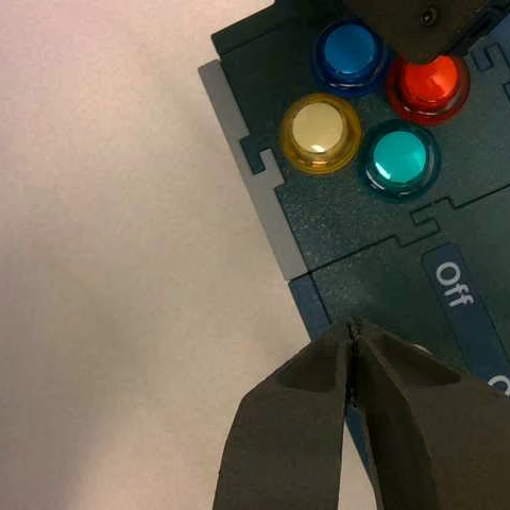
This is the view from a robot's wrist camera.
> Find the true width of the yellow button near (321, 133). Reply in plain English.
The yellow button near (321, 133) measures 1.3 in across.
> Camera distance of the yellow button near (321, 133)? Reply in plain English.
From the viewpoint of this photo, the yellow button near (321, 133) is 6.9 in away.
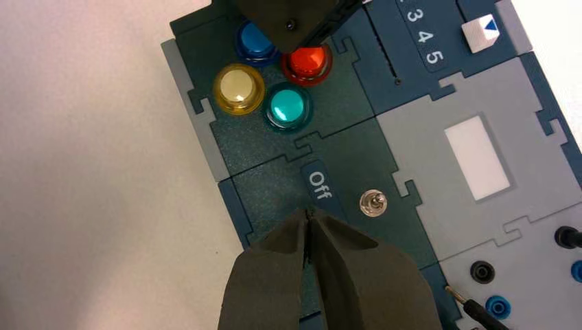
> Camera distance of the yellow button near (239, 84)? Reply in plain English.
From the viewpoint of this photo, the yellow button near (239, 84) is 7.0 in away.
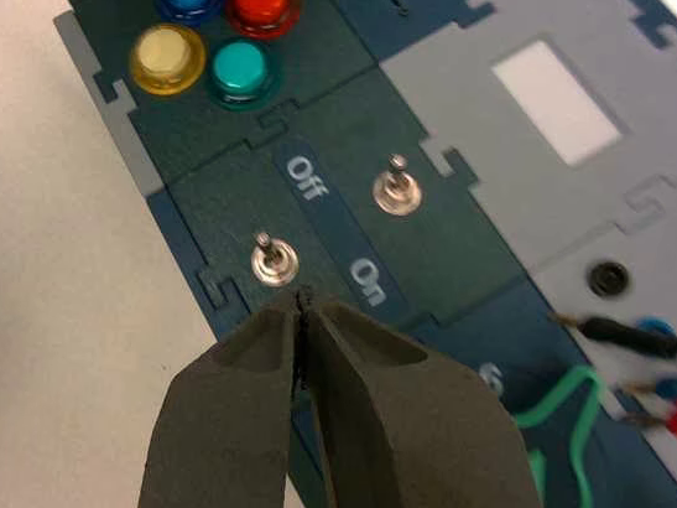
> Camera distance of the yellow button near (170, 57)? Reply in plain English.
From the viewpoint of this photo, the yellow button near (170, 57) is 8.5 in away.
